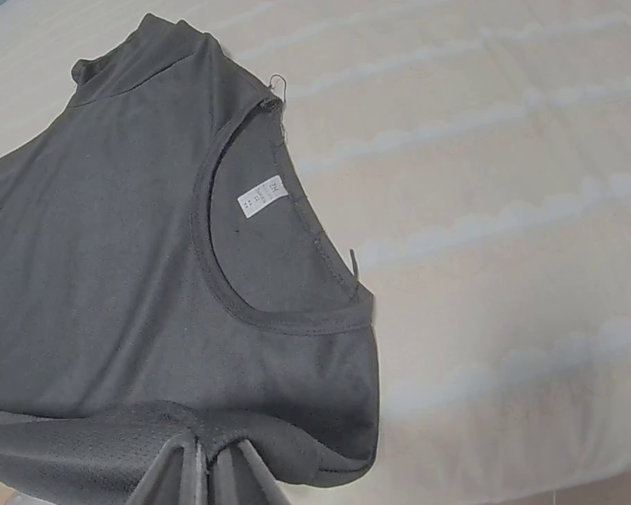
How far away does the spot at pixel (x=312, y=322) sit from the point where this was shot? 192 millimetres
Can you tell how far the spot at pixel (x=153, y=311) is from the camera? 205 millimetres
Can you tell how much farther the camera is from the spot at pixel (x=152, y=28) than from the spot at pixel (x=290, y=80)? 71 millimetres
Range to the spot at pixel (x=9, y=36)? 587 millimetres
closer to camera: the spot at pixel (x=298, y=407) or the spot at pixel (x=241, y=14)? The spot at pixel (x=298, y=407)
